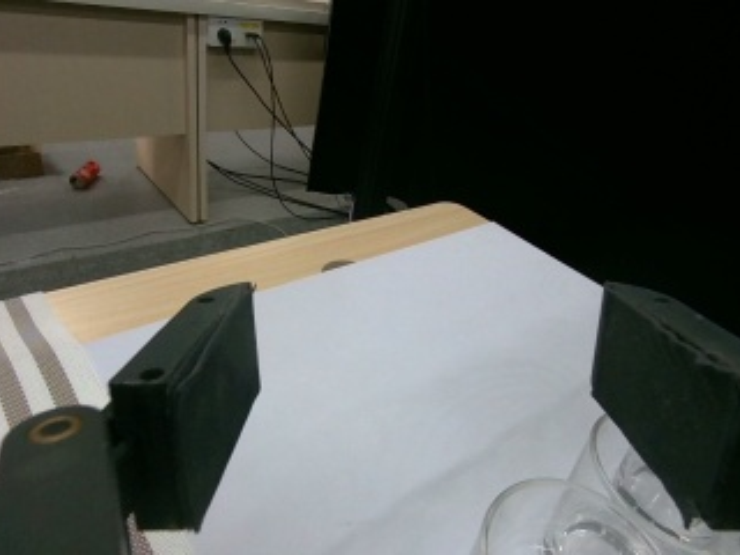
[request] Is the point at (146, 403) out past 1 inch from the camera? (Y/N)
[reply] Y
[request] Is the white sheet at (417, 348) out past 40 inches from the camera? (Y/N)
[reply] N
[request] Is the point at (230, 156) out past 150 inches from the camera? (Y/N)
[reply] N
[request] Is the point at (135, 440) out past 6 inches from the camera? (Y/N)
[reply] N
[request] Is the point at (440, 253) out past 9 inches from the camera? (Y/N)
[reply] Y
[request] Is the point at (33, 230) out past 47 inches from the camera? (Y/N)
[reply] Y
